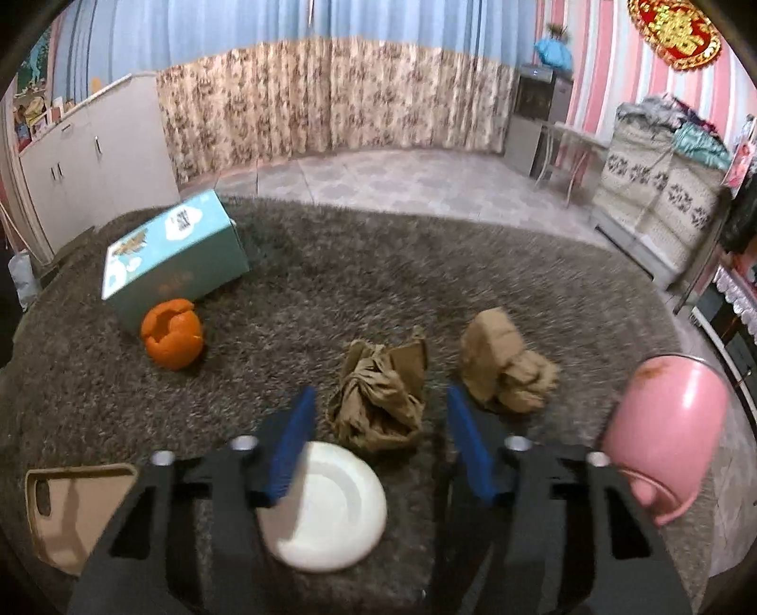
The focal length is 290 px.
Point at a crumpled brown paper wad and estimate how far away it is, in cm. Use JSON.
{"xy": [379, 398], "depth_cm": 10.5}
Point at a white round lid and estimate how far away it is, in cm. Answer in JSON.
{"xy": [331, 506], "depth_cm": 9.6}
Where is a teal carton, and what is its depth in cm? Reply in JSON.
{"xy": [175, 246], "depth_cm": 15.6}
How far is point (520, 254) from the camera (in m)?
0.220
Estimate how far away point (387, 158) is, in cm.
199.5
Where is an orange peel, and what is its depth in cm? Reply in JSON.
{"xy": [173, 338], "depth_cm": 13.6}
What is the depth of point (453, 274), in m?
0.203
